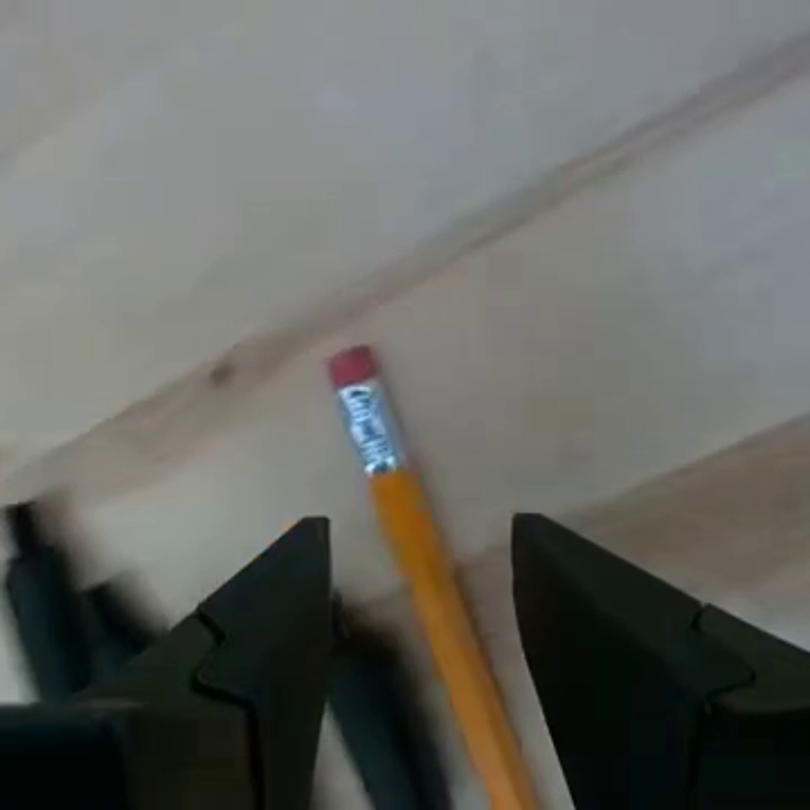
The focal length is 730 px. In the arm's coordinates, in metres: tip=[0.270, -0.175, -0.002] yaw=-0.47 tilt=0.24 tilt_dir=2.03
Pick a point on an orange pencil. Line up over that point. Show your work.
Orange pencil: pixel (410, 541)
Where the gripper would land: (418, 527)
Offset right in the picture ≈ -0.001 m
Offset up in the picture ≈ -0.003 m
Picture right, in the arm's axes = (cos(yaw), sin(yaw)) = (cos(-0.47), sin(-0.47)) = (0.892, -0.453)
Picture up, in the arm's axes = (-sin(yaw), cos(yaw)) = (0.453, 0.892)
Move = offset right * picture right + offset up * picture up = -0.001 * (0.892, -0.453) + (-0.003) * (0.453, 0.892) = (-0.002, -0.002) m
New position = tip + move = (0.270, -0.175) + (-0.002, -0.002) = (0.268, -0.177) m
Length of the move = sqrt((-0.002)^2 + (-0.002)^2) = 0.003 m
Already lined up (within 0.02 m)? 0.003 < 0.02, so yes
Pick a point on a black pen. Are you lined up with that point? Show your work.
Black pen: pixel (39, 597)
Where the gripper would land: (418, 527)
Offset right in the picture ≈ -0.065 m
Offset up in the picture ≈ -0.016 m
Picture right, in the arm's axes = (cos(yaw), sin(yaw)) = (cos(-0.47), sin(-0.47)) = (0.892, -0.453)
Picture up, in the arm's axes = (-sin(yaw), cos(yaw)) = (0.453, 0.892)
Move = offset right * picture right + offset up * picture up = -0.065 * (0.892, -0.453) + (-0.016) * (0.453, 0.892) = (-0.065, 0.015) m
New position = tip + move = (0.270, -0.175) + (-0.065, 0.015) = (0.205, -0.160) m
Length of the move = sqrt((-0.065)^2 + 0.015^2) = 0.067 m
Lined up (within 0.02 m)? 0.067 >= 0.02, so no
